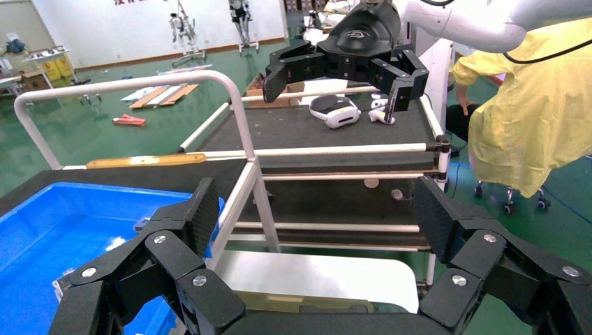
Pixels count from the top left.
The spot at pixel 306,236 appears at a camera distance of 156.2 cm.
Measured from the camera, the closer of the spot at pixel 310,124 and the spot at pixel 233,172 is the spot at pixel 233,172.
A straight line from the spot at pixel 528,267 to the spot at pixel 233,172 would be 74.8 cm long.
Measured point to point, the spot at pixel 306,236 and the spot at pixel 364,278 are 82.6 cm apart.
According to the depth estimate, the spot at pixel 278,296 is 71.8 cm from the camera.
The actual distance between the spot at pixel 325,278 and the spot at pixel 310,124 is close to 101.6 cm.
